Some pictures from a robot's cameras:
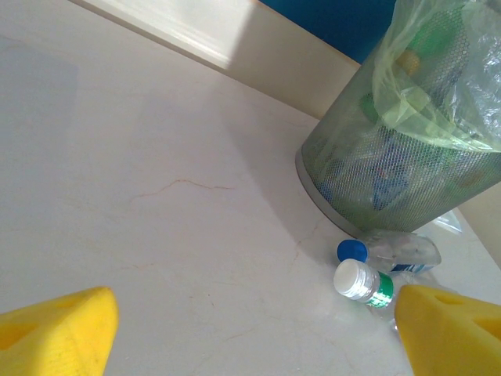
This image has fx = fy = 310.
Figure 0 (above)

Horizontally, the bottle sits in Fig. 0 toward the right.
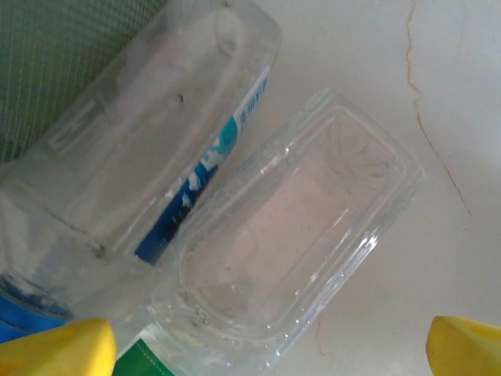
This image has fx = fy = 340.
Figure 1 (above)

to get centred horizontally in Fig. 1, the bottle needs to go right.
